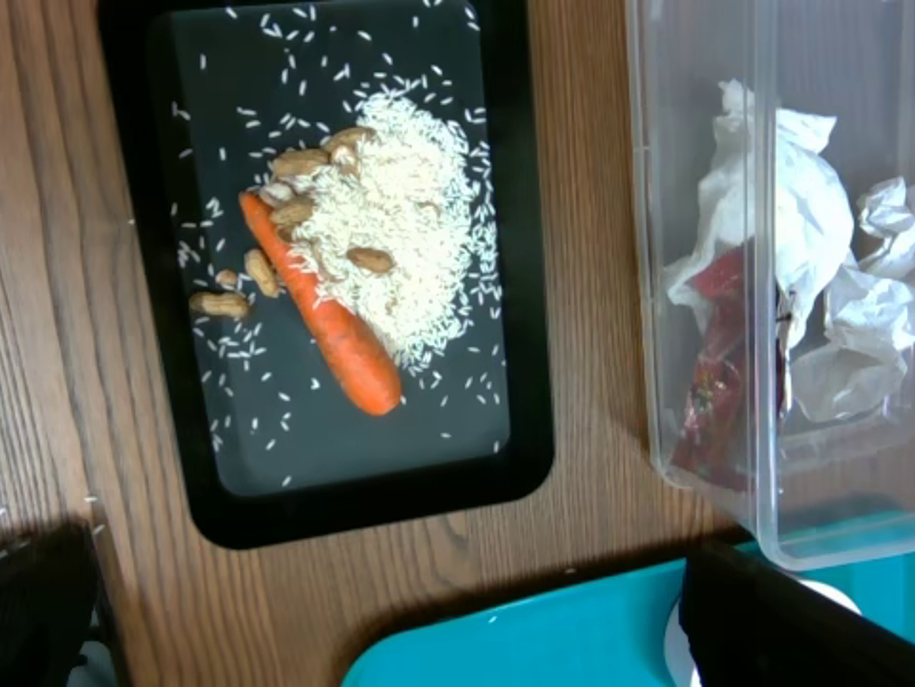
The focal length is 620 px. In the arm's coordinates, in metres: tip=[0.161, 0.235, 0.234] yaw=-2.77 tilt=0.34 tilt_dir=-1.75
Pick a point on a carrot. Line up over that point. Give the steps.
Carrot: at (361, 365)
Going straight down, the gripper lands at: (308, 336)
Error right in the picture ~ 0.024 m
Error up in the picture ~ -0.012 m
Picture right, in the arm's axes = (cos(yaw), sin(yaw)) = (cos(-2.77), sin(-2.77)) = (-0.932, -0.363)
Picture up, in the arm's axes = (-sin(yaw), cos(yaw)) = (0.363, -0.932)
Move = error right * picture right + error up * picture up = 0.024 * (-0.932, -0.363) + (-0.012) * (0.363, -0.932) = (-0.027, 0.002) m
Target = tip + move = (0.161, 0.235) + (-0.027, 0.002) = (0.134, 0.237) m
Length of the move = sqrt((-0.027)**2 + 0.002**2) = 0.027 m
Lined up to begin with (within 0.02 m)? 0.027 >= 0.02, so no
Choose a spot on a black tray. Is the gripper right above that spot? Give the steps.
Black tray: at (357, 470)
Going straight down, the gripper lands at: (308, 336)
Error right in the picture ~ 0.026 m
Error up in the picture ~ -0.077 m
Picture right, in the arm's axes = (cos(yaw), sin(yaw)) = (cos(-2.77), sin(-2.77)) = (-0.932, -0.363)
Picture up, in the arm's axes = (-sin(yaw), cos(yaw)) = (0.363, -0.932)
Move = error right * picture right + error up * picture up = 0.026 * (-0.932, -0.363) + (-0.077) * (0.363, -0.932) = (-0.052, 0.062) m
Target = tip + move = (0.161, 0.235) + (-0.052, 0.062) = (0.109, 0.297) m
Length of the move = sqrt((-0.052)**2 + 0.062**2) = 0.081 m
Lined up (within 0.02 m)? 0.081 >= 0.02, so no
